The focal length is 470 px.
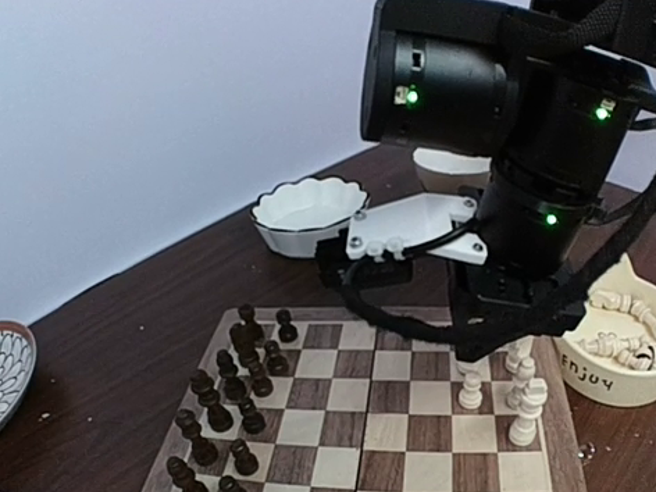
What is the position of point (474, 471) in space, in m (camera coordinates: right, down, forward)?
(0.091, 0.137, 0.254)

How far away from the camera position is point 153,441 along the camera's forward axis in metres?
0.33

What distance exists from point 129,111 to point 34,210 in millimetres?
171

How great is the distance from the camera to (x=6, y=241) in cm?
47.6

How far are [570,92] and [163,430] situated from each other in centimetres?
35.9

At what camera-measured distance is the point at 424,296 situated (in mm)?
444

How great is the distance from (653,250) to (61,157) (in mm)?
709

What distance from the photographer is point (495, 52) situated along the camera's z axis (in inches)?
6.72

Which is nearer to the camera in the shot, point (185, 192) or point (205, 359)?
point (205, 359)

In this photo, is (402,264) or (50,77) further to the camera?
(50,77)

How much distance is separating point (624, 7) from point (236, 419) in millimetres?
329

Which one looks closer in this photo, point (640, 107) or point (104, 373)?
point (640, 107)

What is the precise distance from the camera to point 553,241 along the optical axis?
8.42 inches

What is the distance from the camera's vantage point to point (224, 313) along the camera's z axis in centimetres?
46.3

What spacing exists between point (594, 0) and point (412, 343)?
276 millimetres

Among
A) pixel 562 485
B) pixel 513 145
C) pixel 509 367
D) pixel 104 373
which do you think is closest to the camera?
pixel 513 145

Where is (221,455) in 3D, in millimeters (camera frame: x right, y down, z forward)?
(-72, 141, 289)

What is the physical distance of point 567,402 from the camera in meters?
0.31

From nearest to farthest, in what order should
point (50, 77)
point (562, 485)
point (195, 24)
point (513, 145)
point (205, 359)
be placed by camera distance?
point (513, 145)
point (562, 485)
point (205, 359)
point (50, 77)
point (195, 24)

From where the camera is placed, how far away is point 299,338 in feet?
1.25

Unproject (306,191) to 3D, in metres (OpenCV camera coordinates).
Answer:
(-0.028, -0.071, 0.605)

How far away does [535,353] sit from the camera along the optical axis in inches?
12.97

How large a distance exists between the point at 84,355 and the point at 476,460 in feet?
1.28
